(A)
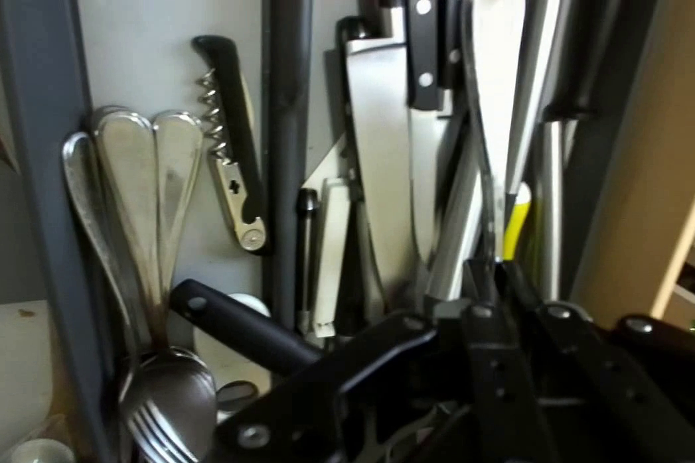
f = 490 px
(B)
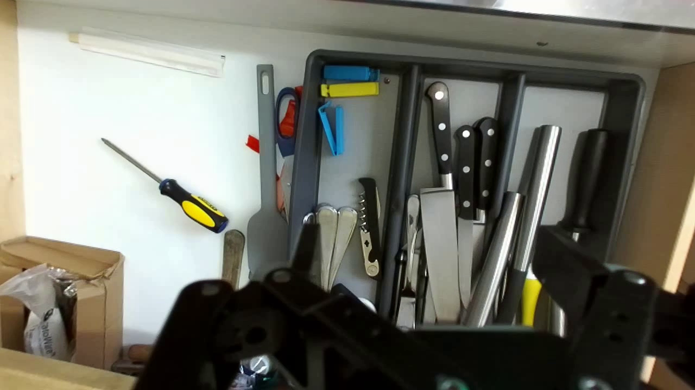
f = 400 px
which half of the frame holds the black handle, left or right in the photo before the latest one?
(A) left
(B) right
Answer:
A
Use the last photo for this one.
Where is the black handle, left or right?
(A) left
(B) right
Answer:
B
